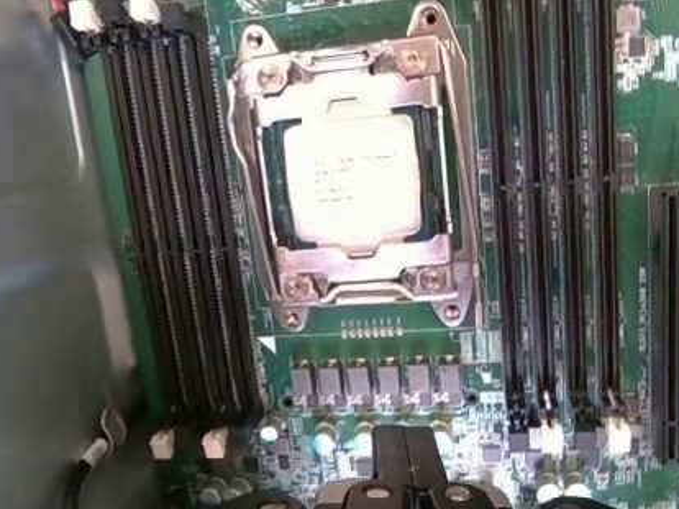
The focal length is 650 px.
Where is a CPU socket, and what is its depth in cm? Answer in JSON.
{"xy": [351, 138], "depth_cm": 20.4}
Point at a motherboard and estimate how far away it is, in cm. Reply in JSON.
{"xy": [487, 155], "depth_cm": 20.2}
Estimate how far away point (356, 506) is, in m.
0.11
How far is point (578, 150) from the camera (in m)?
0.20
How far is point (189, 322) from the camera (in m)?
0.23
